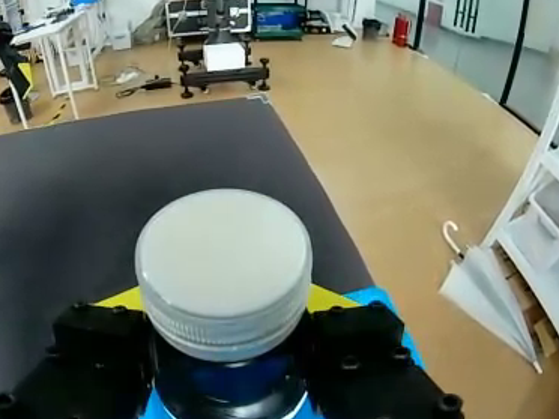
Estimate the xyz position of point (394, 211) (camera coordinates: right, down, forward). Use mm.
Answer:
(559, 18, 1482)

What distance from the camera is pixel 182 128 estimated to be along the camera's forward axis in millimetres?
477

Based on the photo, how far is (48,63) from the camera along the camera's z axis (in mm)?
1990

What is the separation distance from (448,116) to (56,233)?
2609 mm

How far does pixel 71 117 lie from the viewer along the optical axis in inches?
75.74

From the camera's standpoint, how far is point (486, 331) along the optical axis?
1.004 meters

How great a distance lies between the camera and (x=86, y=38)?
200.0 cm

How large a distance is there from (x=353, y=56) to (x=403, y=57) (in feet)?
2.178

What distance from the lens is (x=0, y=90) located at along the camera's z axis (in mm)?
2239

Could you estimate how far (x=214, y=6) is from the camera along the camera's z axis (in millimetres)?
1918

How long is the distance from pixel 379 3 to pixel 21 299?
494.9cm

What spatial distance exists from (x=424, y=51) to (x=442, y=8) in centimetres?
64.8

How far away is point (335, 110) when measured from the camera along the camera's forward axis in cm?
214.2

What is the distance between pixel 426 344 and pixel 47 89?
341.4 centimetres

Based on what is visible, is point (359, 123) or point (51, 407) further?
point (359, 123)

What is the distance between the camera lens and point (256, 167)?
0.419 m

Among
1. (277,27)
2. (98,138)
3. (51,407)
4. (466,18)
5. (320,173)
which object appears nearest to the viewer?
(51,407)

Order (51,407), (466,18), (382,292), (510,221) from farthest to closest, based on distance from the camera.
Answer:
(466,18)
(510,221)
(382,292)
(51,407)

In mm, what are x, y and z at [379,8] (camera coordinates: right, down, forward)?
(1549, -2837, 3781)

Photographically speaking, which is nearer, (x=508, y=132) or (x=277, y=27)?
(x=508, y=132)

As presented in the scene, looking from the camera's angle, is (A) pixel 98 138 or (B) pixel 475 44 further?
(B) pixel 475 44

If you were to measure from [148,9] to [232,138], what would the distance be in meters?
3.791

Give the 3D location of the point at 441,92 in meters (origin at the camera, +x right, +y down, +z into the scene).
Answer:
(1.528, -1.019, 2.531)
